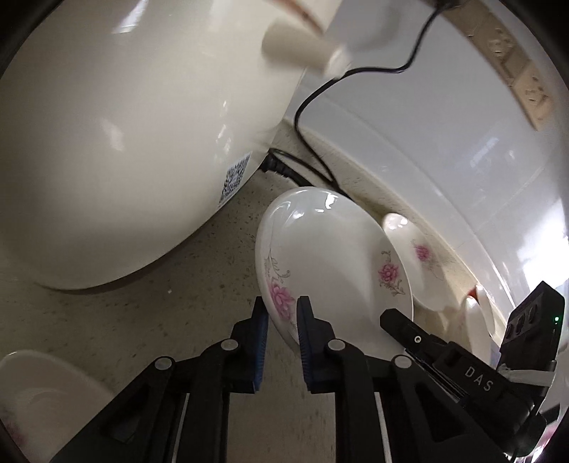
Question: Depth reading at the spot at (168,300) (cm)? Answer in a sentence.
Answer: The z-distance from the camera to the spot at (168,300) is 14.2cm.

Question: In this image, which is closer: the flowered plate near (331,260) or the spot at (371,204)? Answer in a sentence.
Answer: Comparing how far the flowered plate near (331,260) and the spot at (371,204) are from the camera, the nearer is the flowered plate near (331,260).

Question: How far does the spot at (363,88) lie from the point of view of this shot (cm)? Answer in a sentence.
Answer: Along the camera's viewing axis, the spot at (363,88) is 21.4cm out.

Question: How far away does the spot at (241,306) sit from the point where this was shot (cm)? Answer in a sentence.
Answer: The spot at (241,306) has a depth from the camera of 16.5cm.

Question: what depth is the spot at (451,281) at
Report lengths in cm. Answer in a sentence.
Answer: Seen from the camera, the spot at (451,281) lies at a depth of 35.2cm.

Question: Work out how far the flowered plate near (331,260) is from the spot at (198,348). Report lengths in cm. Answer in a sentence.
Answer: A string stretched from the flowered plate near (331,260) to the spot at (198,348) would measure 12.8cm.

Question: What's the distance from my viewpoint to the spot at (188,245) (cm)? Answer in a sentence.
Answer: The camera's distance to the spot at (188,245) comes out to 17.2cm.

